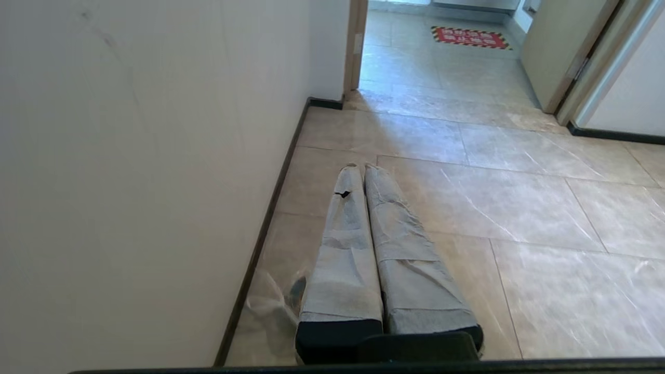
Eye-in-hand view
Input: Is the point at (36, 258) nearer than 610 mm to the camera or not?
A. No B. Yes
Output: B.
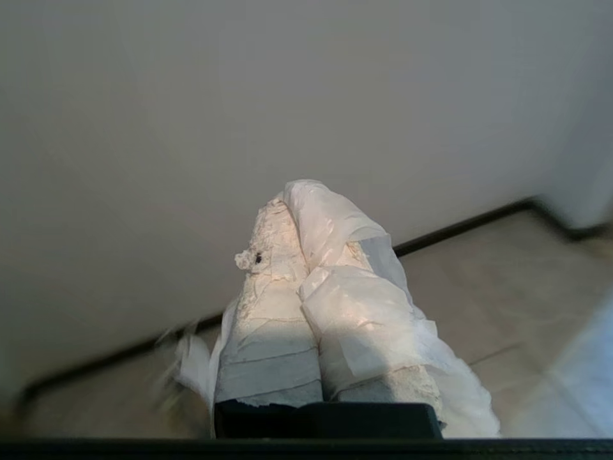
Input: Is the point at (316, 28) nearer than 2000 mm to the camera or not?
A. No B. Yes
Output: B.
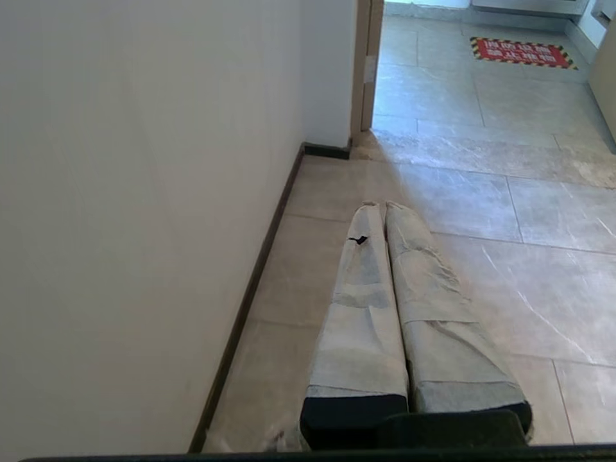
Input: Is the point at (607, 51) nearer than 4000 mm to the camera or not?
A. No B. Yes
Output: B.
